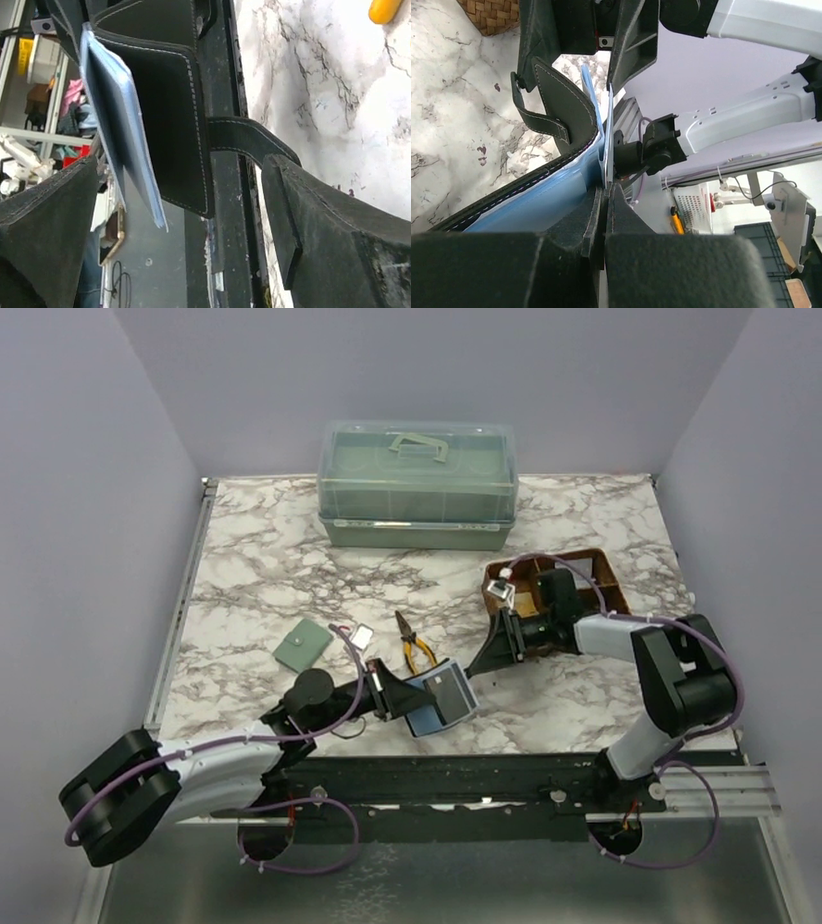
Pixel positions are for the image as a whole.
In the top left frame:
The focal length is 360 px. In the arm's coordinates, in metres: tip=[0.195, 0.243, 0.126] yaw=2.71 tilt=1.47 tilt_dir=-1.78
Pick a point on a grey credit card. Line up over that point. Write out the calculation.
Grey credit card: at (121, 133)
Spot straight below the gripper: (383, 191)
Offset right in the image: about -0.032 m
Offset up in the image: about 0.023 m
Image right, in the arm's axes = (cos(yaw), sin(yaw)) = (cos(2.71), sin(2.71)) = (-0.908, 0.418)
Image up, in the arm's axes = (-sin(yaw), cos(yaw)) = (-0.418, -0.908)
Move = offset right * image right + offset up * image up = -0.032 * (-0.908, 0.418) + 0.023 * (-0.418, -0.908) = (0.019, -0.034) m
New position = tip + move = (0.195, 0.243) + (0.019, -0.034) = (0.214, 0.209) m
Distance to move = sqrt(0.019^2 + (-0.034)^2) = 0.039 m
Lined up before the move (within 0.02 m)? 0.039 >= 0.02, so no
